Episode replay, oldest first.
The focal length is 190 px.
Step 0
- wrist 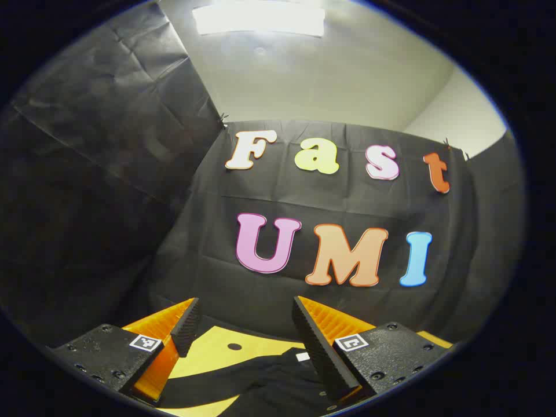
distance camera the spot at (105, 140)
The spot at (105, 140) appears at a camera distance of 32.9 centimeters.
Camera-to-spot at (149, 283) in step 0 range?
The estimated depth of the spot at (149, 283) in step 0 from the camera is 66.8 centimeters.
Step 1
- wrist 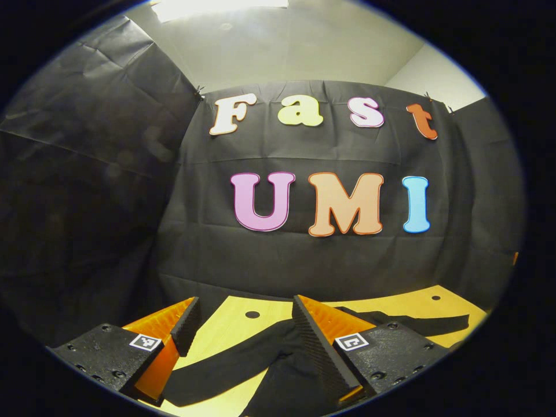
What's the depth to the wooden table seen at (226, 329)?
The distance from the camera to the wooden table seen at (226, 329) is 40.4 centimeters.
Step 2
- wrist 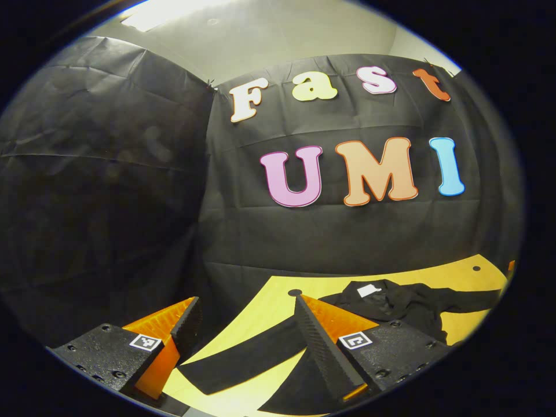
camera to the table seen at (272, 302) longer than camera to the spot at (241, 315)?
Yes
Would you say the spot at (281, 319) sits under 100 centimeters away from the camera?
Yes
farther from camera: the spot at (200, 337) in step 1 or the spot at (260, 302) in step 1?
Of the spot at (200, 337) in step 1 and the spot at (260, 302) in step 1, the more remote from the camera is the spot at (260, 302) in step 1.
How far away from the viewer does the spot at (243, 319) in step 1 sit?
The estimated depth of the spot at (243, 319) in step 1 from the camera is 48.0 centimeters.
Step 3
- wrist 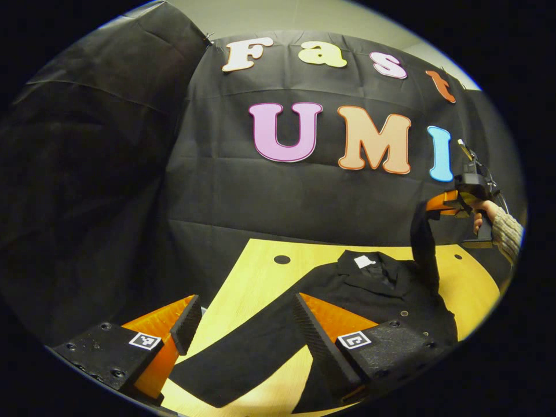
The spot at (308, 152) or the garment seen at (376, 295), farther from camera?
Of the spot at (308, 152) and the garment seen at (376, 295), the one with the larger depth is the spot at (308, 152).
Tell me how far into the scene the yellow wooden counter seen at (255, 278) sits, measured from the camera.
In camera coordinates, the yellow wooden counter seen at (255, 278) has a depth of 40.4 centimeters.
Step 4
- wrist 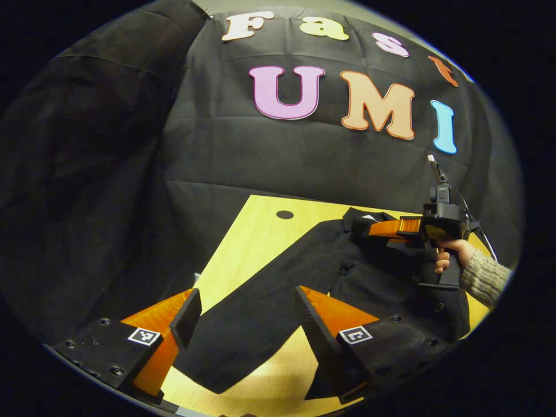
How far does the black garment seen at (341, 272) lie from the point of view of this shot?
The camera is separated from the black garment seen at (341, 272) by 28.9 centimeters.
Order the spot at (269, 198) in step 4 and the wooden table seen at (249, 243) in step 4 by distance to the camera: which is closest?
Between the spot at (269, 198) in step 4 and the wooden table seen at (249, 243) in step 4, the one that comes first in depth is the wooden table seen at (249, 243) in step 4.
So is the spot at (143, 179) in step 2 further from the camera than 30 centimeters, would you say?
Yes
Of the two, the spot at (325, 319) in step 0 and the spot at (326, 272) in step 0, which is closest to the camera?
Out of the spot at (325, 319) in step 0 and the spot at (326, 272) in step 0, closest to the camera is the spot at (325, 319) in step 0.
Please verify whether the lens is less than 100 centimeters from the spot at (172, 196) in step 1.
Yes
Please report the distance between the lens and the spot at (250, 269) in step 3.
The spot at (250, 269) in step 3 appears at a camera distance of 44.2 centimeters.
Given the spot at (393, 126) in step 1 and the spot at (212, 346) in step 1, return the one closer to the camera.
Measured from the camera, the closer of the spot at (393, 126) in step 1 and the spot at (212, 346) in step 1 is the spot at (212, 346) in step 1.
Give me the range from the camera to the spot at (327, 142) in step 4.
The spot at (327, 142) in step 4 lies at roughly 63.1 centimeters from the camera.
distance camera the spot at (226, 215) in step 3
From the lens, the spot at (226, 215) in step 3 is about 76.3 centimeters away.
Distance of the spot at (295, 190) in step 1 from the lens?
The camera sees the spot at (295, 190) in step 1 at a depth of 76.8 centimeters.
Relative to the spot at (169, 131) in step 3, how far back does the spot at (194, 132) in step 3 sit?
The extra depth of the spot at (194, 132) in step 3 over the spot at (169, 131) in step 3 is 11.7 centimeters.
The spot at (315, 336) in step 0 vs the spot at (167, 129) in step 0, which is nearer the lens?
Between the spot at (315, 336) in step 0 and the spot at (167, 129) in step 0, the one more in the foreground is the spot at (315, 336) in step 0.
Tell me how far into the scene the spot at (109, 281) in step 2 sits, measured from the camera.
The range from the camera to the spot at (109, 281) in step 2 is 33.4 centimeters.
